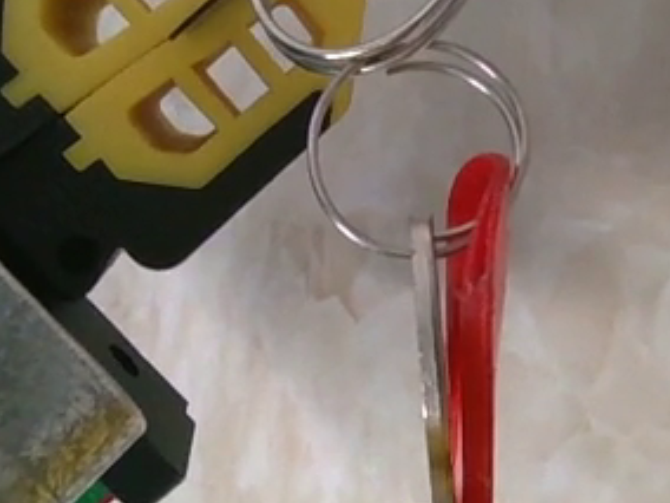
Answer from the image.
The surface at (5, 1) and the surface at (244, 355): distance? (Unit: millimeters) 193 millimeters
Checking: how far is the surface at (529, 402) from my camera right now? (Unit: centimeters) 17.3 centimeters
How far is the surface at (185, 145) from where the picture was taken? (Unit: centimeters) 14.3 centimeters
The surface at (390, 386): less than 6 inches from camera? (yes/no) no
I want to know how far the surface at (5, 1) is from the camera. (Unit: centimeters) 13.3 centimeters
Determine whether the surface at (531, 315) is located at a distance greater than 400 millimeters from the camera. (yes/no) no
